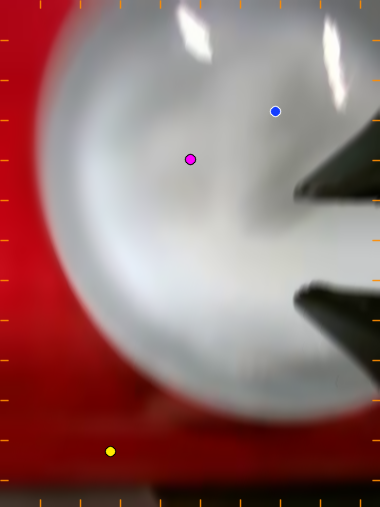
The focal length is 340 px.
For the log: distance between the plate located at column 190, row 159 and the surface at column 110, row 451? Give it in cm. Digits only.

11.7

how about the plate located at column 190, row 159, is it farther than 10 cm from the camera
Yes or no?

Yes

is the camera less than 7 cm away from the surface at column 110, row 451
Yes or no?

No

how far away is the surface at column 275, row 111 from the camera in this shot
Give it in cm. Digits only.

14.0

